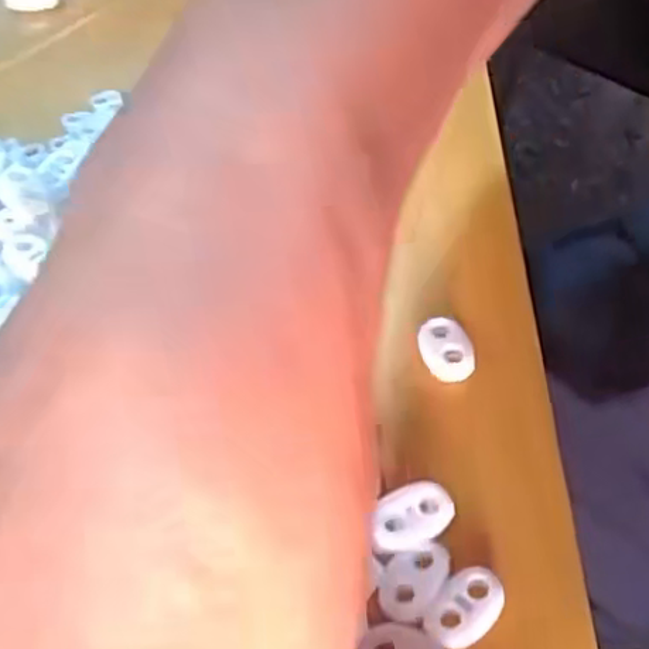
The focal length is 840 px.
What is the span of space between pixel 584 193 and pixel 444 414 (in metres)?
0.817

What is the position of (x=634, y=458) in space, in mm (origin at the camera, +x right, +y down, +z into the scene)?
(117, 51, 301)

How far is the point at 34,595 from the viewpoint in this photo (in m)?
0.104

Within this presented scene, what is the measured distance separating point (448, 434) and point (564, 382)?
0.087 metres

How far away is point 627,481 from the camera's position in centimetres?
30.2

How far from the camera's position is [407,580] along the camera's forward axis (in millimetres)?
204

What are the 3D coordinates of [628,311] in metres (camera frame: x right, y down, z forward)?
(0.123, -0.005, 0.328)

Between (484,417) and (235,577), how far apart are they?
0.482 feet

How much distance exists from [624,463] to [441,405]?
101mm

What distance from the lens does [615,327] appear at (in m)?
0.324

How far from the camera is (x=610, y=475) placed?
0.302 meters

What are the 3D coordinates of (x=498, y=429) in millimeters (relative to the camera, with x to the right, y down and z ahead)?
(51, 31, 239)

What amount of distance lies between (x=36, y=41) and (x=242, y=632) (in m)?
0.328

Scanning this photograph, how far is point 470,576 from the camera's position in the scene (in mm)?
203

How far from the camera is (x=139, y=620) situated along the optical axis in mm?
102

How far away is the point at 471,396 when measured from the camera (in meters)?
0.243

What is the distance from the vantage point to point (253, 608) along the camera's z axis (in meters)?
0.107
